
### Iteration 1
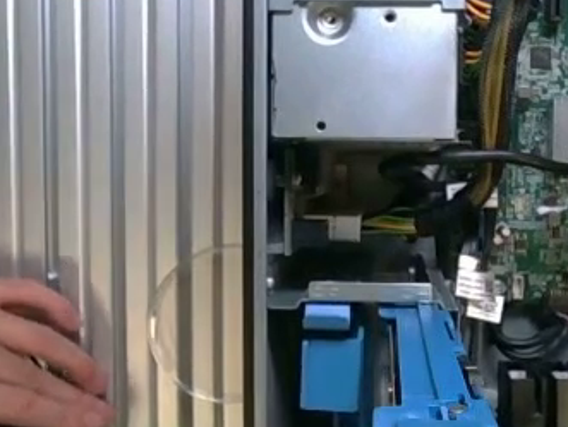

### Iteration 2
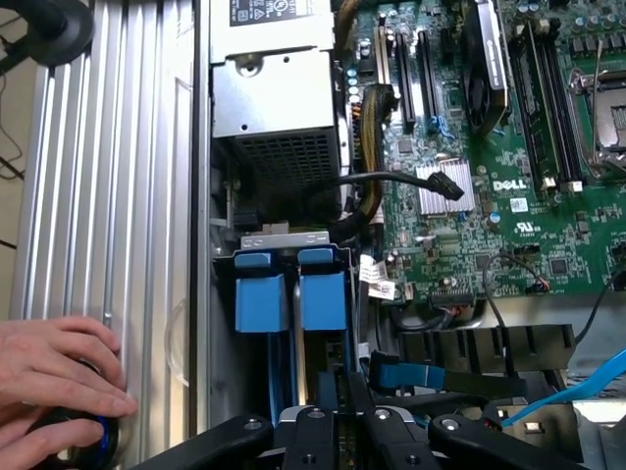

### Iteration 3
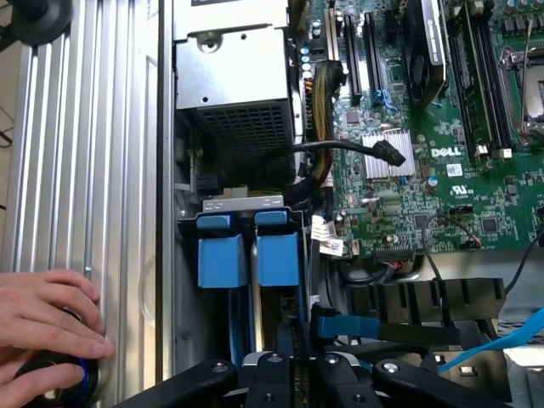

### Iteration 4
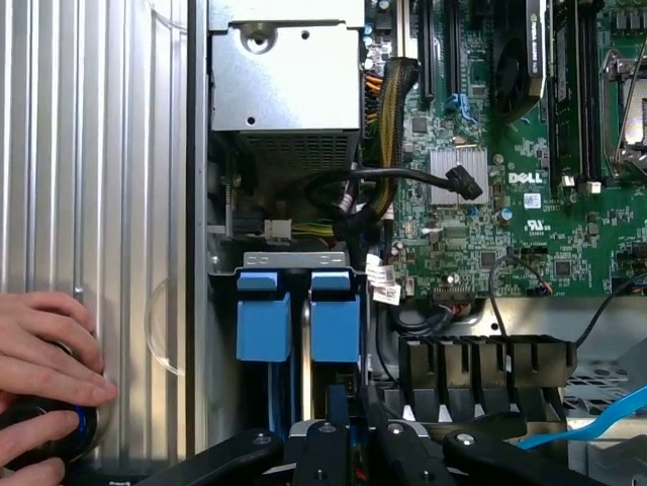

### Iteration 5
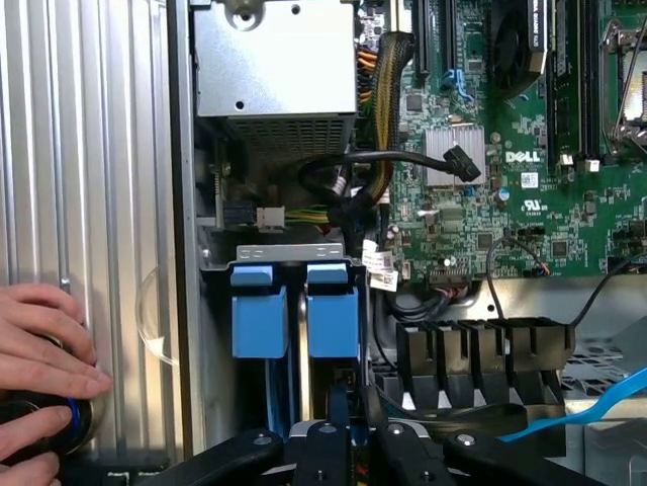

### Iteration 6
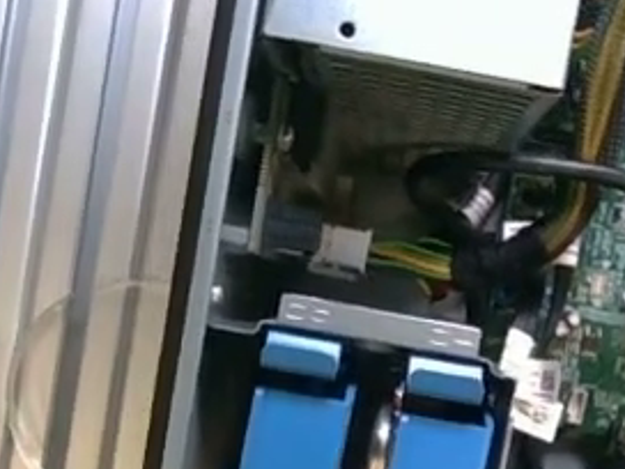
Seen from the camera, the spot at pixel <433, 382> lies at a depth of 0.191m.
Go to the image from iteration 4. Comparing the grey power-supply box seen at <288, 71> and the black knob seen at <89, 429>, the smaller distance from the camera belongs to the grey power-supply box.
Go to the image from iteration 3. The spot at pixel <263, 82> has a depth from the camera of 0.186m.
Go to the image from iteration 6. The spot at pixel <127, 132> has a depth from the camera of 0.373m.
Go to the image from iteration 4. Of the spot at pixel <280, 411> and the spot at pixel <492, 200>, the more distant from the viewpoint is the spot at pixel <492, 200>.
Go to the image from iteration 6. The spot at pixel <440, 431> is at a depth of 0.196m.
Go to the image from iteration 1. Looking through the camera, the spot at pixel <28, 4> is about 0.425m away.
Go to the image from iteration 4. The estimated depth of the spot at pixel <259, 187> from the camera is 0.220m.
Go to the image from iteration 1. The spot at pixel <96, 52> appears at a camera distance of 0.419m.
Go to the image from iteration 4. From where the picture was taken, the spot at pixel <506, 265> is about 0.312m away.
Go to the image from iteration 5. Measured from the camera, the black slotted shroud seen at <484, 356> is 0.233m away.
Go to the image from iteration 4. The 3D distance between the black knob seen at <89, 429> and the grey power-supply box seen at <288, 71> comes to 0.316m.
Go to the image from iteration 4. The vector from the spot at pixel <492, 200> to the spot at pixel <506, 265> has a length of 0.052m.
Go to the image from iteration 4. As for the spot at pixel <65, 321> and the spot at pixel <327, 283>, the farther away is the spot at pixel <65, 321>.
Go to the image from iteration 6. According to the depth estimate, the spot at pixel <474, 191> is 0.340m from the camera.
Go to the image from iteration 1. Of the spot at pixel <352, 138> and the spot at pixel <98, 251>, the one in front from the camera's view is the spot at pixel <352, 138>.
